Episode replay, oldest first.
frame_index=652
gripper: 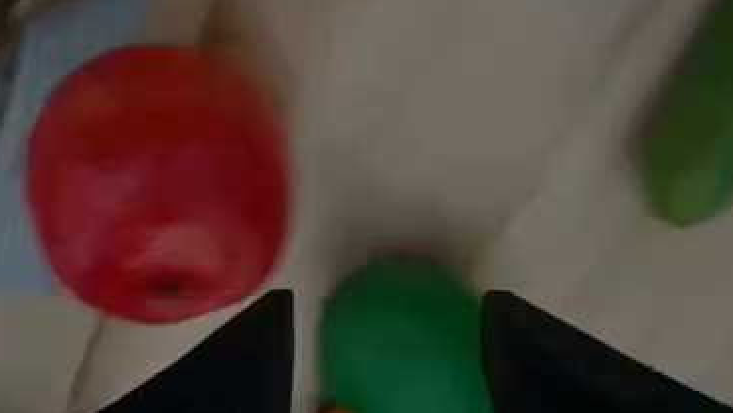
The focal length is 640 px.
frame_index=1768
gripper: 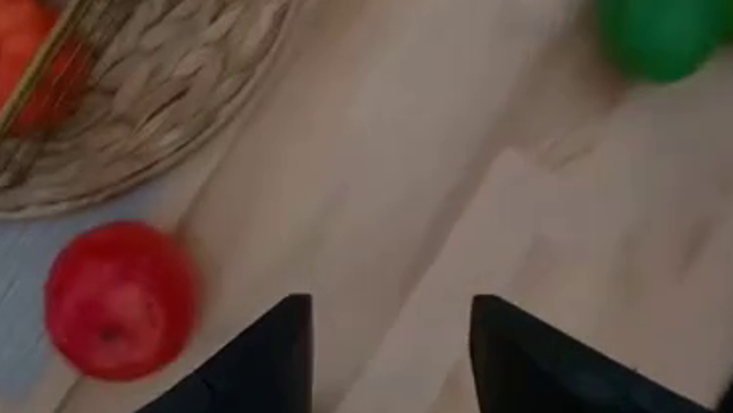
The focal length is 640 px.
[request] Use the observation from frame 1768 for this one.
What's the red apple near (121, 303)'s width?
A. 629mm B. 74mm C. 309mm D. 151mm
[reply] B. 74mm
